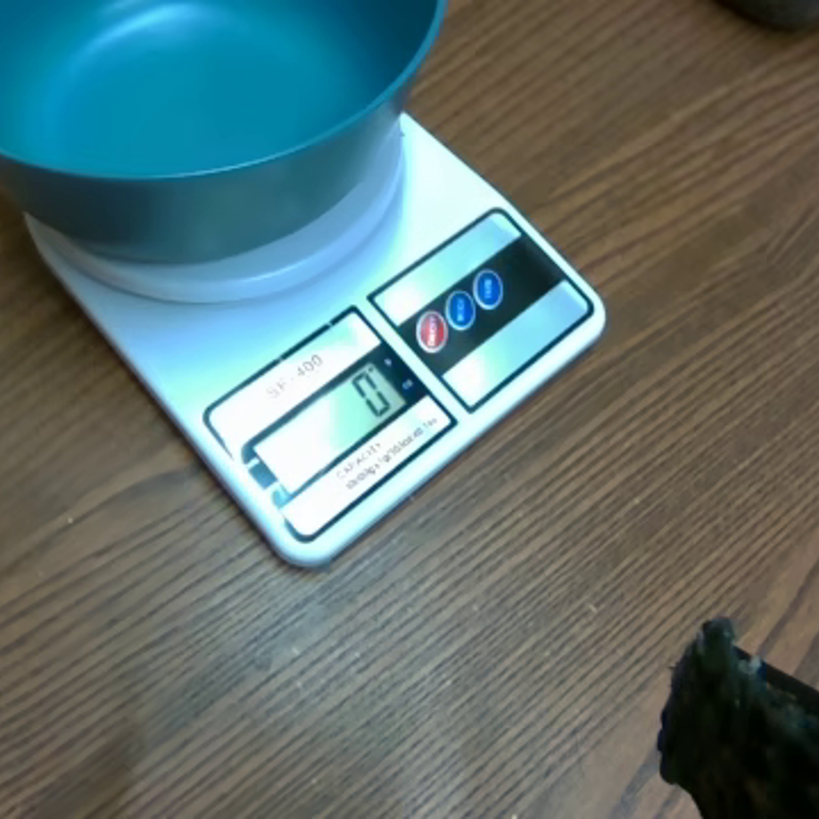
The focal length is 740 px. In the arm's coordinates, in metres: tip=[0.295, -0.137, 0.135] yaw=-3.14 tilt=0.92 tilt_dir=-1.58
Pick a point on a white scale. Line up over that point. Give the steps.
White scale: pixel (337, 351)
Going straight down, the gripper lands at: (318, 731)
Error right in the image ≈ 0.004 m
Error up in the image ≈ 0.120 m
Image right, in the arm's axes = (cos(yaw), sin(yaw)) = (cos(-3.14), sin(-3.14)) = (-1.000, -0.002)
Image up, in the arm's axes = (-sin(yaw), cos(yaw)) = (0.002, -1.000)
Move = error right * image right + error up * image up = 0.004 * (-1.000, -0.002) + 0.120 * (0.002, -1.000) = (-0.004, -0.120) m
Goal = tip + move = (0.295, -0.137) + (-0.004, -0.120) = (0.291, -0.257) m
Distance to move = sqrt((-0.004)^2 + (-0.120)^2) = 0.120 m
Lined up before the move (within 0.02 m)? 0.120 >= 0.02, so no
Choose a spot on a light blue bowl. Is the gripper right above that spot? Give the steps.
Light blue bowl: pixel (176, 126)
Going straight down, the gripper lands at: (318, 731)
Error right in the image ≈ -0.057 m
Error up in the image ≈ 0.201 m
Image right, in the arm's axes = (cos(yaw), sin(yaw)) = (cos(-3.14), sin(-3.14)) = (-1.000, -0.002)
Image up, in the arm's axes = (-sin(yaw), cos(yaw)) = (0.002, -1.000)
Move = error right * image right + error up * image up = -0.057 * (-1.000, -0.002) + 0.201 * (0.002, -1.000) = (0.057, -0.201) m
Goal = tip + move = (0.295, -0.137) + (0.057, -0.201) = (0.352, -0.338) m
Distance to move = sqrt(0.057^2 + (-0.201)^2) = 0.209 m
Lined up (within 0.02 m)? 0.209 >= 0.02, so no
